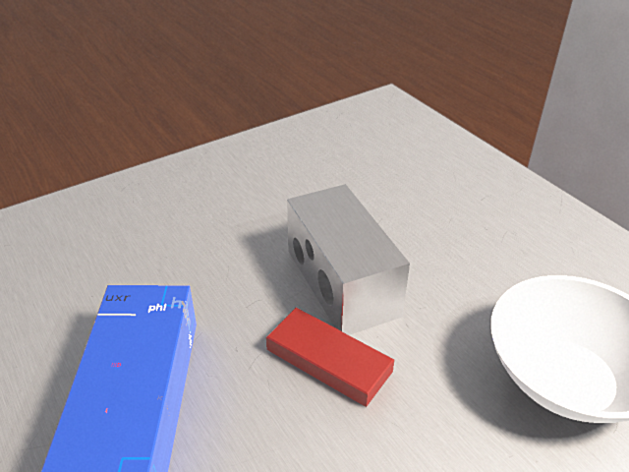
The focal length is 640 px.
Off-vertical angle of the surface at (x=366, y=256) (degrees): 90
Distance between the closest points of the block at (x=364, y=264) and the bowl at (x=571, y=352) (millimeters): 55
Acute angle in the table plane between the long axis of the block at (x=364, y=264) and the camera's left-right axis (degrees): 66
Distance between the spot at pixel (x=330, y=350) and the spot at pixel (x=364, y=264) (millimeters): 56
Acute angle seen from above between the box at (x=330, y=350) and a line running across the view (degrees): 35
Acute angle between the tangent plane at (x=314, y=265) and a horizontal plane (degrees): 90
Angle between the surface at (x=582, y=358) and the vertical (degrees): 90
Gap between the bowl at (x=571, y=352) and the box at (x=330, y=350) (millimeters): 58
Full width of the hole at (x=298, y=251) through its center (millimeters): 20
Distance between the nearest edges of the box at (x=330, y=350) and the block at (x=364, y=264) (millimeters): 5
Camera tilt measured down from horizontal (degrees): 40
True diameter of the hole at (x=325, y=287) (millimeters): 24
